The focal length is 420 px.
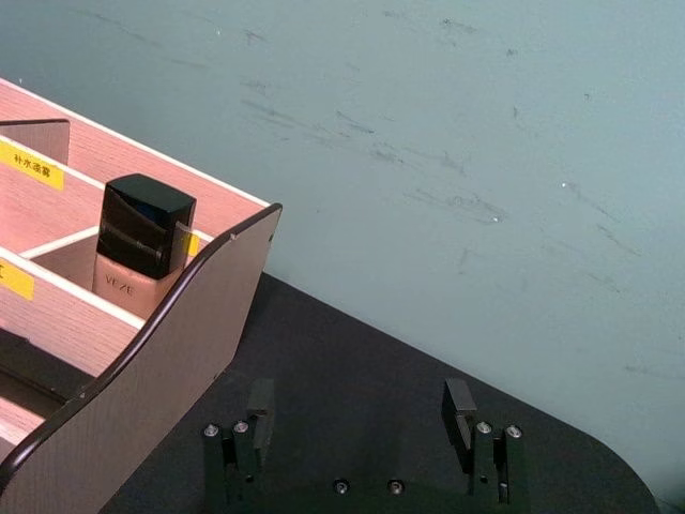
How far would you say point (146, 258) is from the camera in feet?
0.69

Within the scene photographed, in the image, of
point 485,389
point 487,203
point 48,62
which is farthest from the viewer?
point 48,62

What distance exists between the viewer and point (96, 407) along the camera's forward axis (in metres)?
0.16

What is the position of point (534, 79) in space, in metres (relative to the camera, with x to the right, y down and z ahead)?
(0.161, -0.146, 0.344)

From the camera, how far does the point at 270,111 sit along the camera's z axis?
1.374ft

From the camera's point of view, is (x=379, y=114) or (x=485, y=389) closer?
(x=379, y=114)

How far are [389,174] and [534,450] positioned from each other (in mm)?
286

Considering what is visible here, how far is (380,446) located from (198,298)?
18.9 centimetres

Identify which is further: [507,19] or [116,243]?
[507,19]

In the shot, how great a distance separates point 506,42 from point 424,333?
283 millimetres

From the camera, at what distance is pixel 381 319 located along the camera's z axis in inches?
18.11

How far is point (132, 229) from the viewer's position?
20.6 centimetres

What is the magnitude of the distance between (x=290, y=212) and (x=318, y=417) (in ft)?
0.71

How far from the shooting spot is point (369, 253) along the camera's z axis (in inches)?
17.25

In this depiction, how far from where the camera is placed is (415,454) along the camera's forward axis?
12.53 inches

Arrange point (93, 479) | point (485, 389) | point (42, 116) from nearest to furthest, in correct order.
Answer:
1. point (93, 479)
2. point (42, 116)
3. point (485, 389)

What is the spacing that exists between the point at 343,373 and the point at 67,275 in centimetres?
22.4

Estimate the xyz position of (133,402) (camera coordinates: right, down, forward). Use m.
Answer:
(-0.093, 0.066, 0.190)

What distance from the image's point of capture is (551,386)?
0.43 m

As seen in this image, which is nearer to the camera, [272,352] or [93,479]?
[93,479]

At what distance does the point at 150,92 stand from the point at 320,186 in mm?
213

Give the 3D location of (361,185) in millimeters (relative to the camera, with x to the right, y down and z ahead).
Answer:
(22, -71, 418)

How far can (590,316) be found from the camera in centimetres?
39.6
